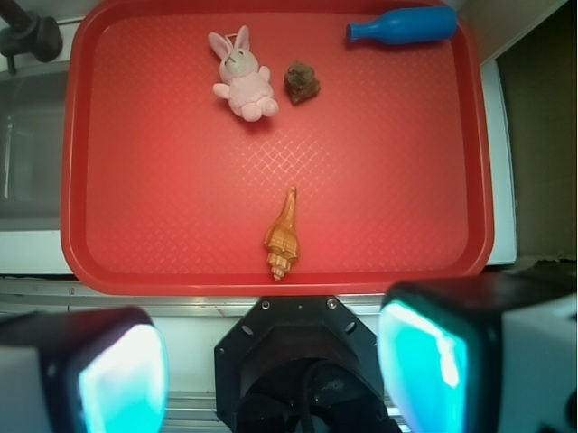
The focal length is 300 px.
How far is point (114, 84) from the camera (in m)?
0.294
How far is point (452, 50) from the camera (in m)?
0.303
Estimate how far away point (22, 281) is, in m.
0.289
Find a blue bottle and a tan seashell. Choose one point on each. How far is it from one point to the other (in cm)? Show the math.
Blue bottle: pixel (405, 25), depth ≈ 27.6 cm
Tan seashell: pixel (281, 236), depth ≈ 26.3 cm
Difference across the image ≈ 23.8 cm
Depth difference = 27.6 - 26.3 = 1.3 cm
Total distance = √(difference across the image² + depth difference²) = √(23.8² + 1.3²) = 23.8 cm
